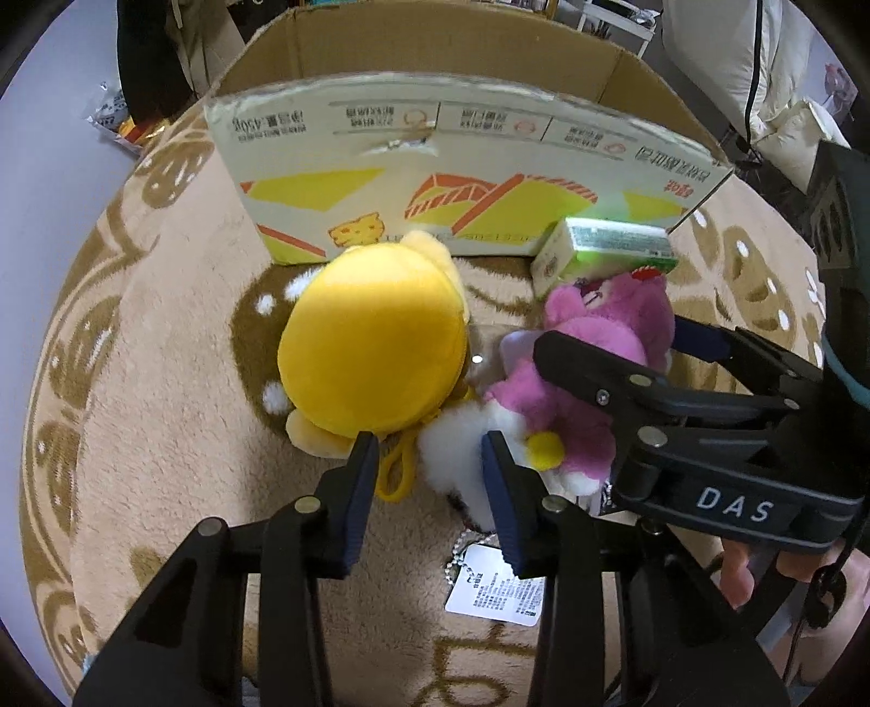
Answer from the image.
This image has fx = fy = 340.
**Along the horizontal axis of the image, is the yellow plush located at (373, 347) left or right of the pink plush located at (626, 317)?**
Left

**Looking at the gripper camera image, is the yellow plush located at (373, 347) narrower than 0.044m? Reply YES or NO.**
NO

